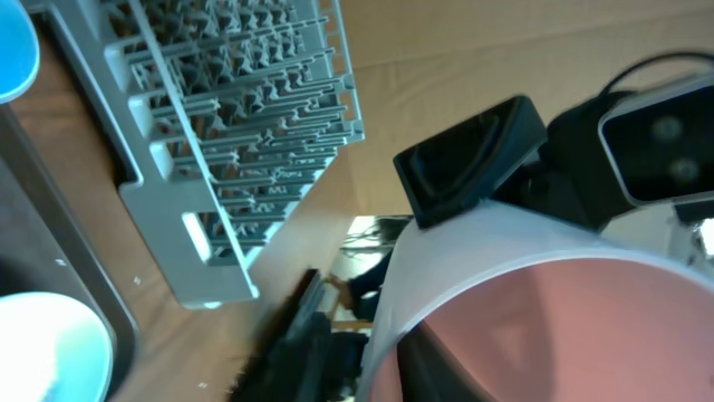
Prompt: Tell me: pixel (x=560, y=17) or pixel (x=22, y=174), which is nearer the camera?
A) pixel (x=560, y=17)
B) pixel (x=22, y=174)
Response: B

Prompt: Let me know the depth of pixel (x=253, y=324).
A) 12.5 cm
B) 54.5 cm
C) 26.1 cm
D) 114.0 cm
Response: B

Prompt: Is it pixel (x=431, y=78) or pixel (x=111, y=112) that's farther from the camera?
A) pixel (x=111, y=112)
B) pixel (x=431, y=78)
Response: B

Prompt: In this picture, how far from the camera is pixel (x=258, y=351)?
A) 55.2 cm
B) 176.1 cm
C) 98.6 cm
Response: A

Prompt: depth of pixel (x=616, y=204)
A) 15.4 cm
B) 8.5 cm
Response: A

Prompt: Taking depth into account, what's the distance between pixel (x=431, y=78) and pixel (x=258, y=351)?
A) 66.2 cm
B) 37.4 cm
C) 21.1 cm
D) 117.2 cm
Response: A

